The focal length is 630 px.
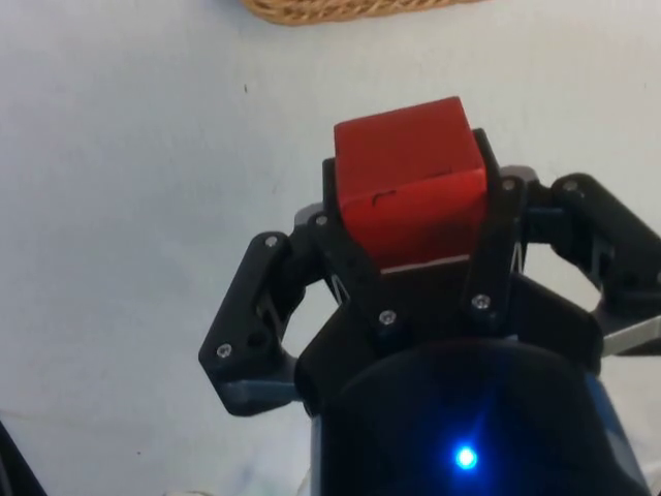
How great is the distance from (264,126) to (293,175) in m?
0.05

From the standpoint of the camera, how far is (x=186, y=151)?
47.4 cm

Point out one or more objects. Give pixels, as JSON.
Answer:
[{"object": "cube", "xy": [410, 179]}, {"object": "basket", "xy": [340, 9]}]

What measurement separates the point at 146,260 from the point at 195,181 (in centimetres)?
9.4

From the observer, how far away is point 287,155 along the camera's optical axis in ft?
1.59

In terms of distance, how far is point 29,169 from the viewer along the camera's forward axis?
1.543ft

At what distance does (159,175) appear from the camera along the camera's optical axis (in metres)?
0.48

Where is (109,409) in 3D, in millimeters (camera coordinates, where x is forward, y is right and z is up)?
(663, -233, -158)

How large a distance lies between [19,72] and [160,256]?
178mm

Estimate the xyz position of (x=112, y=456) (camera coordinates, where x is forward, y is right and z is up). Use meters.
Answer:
(0.716, -0.249, -0.223)

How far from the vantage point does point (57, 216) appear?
0.50 m

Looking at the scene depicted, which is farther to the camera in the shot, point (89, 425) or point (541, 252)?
point (89, 425)

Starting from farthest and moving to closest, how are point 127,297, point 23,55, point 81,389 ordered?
point 81,389 → point 127,297 → point 23,55

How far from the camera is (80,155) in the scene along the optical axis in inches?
18.38

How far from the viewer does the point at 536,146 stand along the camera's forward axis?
505mm

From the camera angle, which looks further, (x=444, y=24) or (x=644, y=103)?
(x=644, y=103)

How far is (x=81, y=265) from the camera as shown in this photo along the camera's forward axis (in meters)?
0.53

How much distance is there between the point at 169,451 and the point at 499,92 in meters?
0.53
